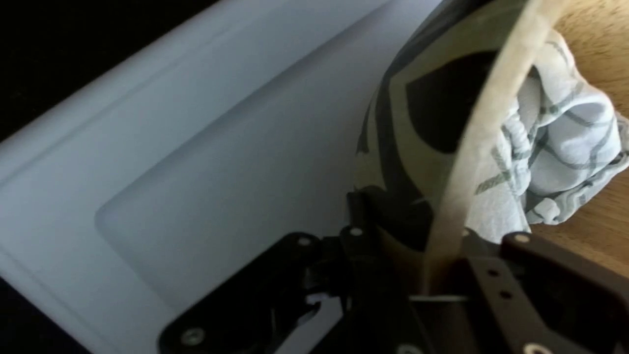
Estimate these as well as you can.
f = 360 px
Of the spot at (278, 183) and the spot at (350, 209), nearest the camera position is the spot at (350, 209).
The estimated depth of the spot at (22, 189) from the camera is 21.8 cm.
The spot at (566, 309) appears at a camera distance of 10.3 cm.
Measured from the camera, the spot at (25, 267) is 22.6 cm away.
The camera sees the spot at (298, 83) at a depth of 27.5 cm.
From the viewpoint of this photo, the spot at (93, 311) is 24.5 cm away.
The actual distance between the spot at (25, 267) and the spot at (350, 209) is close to 21.4 cm.
